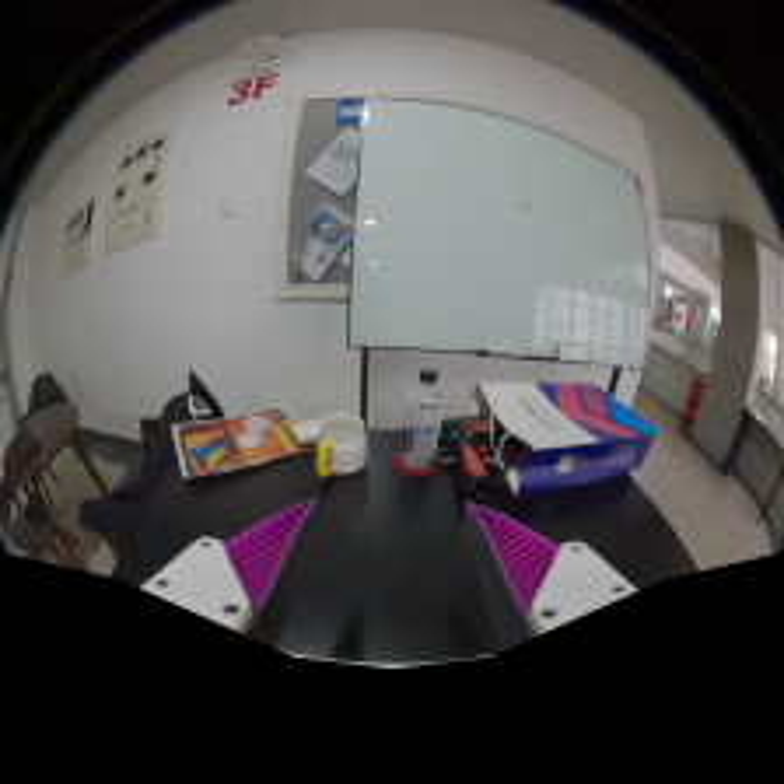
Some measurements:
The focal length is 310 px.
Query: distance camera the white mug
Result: Approx. 511 millimetres
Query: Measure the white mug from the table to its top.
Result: Approx. 83 millimetres
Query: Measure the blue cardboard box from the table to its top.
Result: Approx. 111 millimetres
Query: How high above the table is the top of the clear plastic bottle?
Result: Approx. 179 millimetres
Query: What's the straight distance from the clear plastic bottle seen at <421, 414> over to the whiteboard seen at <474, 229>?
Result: Approx. 643 millimetres
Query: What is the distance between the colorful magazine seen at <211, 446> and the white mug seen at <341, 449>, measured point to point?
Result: Approx. 299 millimetres
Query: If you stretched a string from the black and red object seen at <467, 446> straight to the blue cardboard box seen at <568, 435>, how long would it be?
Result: Approx. 204 millimetres
